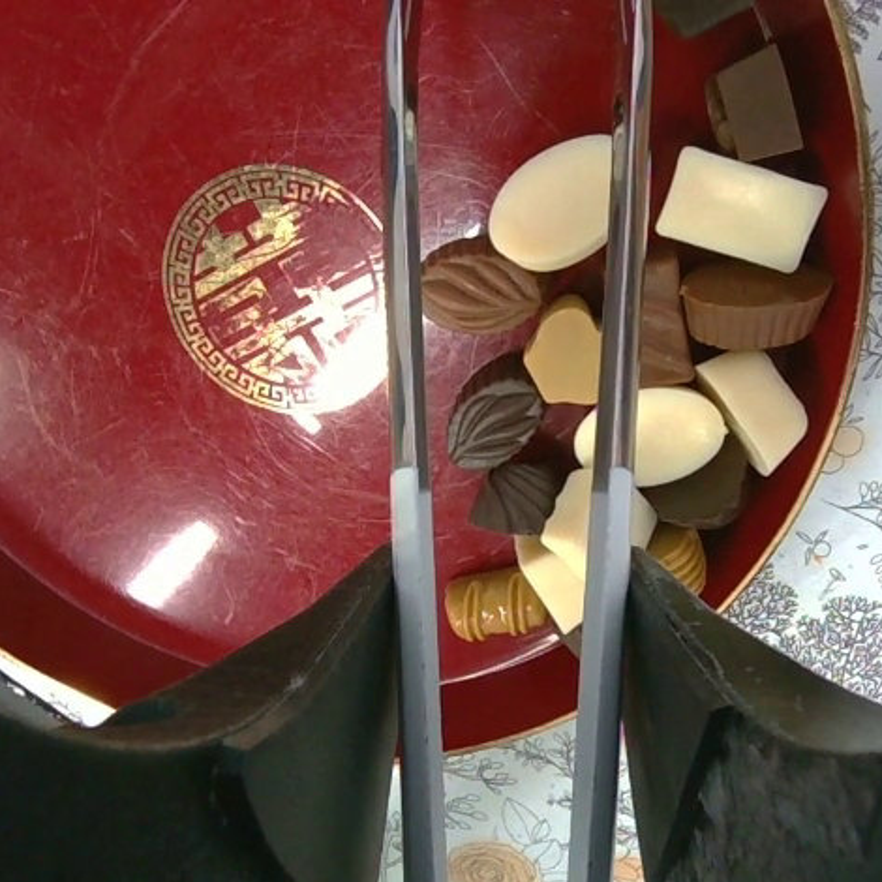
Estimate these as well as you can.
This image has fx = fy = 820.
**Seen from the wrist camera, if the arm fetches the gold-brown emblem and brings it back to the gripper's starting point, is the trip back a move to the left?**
No.

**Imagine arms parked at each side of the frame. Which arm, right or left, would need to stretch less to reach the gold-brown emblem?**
Left.

